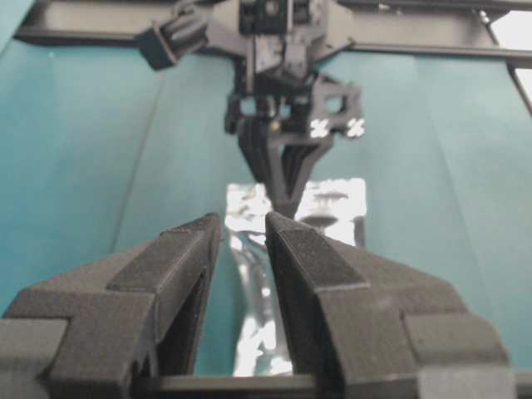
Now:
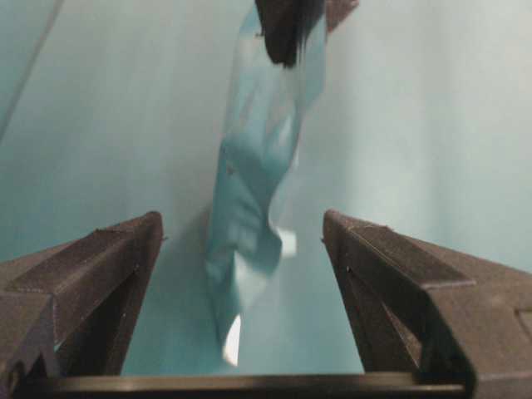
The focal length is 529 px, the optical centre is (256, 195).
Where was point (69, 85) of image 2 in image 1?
[150, 223]
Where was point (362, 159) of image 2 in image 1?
hidden
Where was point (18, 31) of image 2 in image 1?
[116, 194]
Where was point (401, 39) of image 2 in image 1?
[343, 174]
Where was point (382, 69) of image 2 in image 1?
[332, 194]
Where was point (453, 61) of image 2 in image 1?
[376, 184]
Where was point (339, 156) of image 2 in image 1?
hidden
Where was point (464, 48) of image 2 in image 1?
[383, 175]
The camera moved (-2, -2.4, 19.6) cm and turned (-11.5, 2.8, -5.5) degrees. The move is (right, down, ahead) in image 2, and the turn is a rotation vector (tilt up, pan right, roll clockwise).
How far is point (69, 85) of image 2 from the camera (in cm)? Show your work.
Match in image 1: (150, 223)
Lens distortion: small
With the camera's turn undone = (150, 223) rotated by (11.5, -2.8, 5.5) degrees = (124, 104)
Parallax in x = 124 - 69 = 55 px
Pixels from centre = 124 - 256 = -132 px
Depth = (focal length × move right - pixels from centre × move ahead) / parallax = (529 × (-2) - (-132) × 19.6) / 55 = (-1058 - (-2587.2)) / 55 = 1529.2 / 55 = 27.8 cm
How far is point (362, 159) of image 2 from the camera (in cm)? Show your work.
Match in image 1: hidden, so can't triangulate
Depth ≈ 26.6 cm
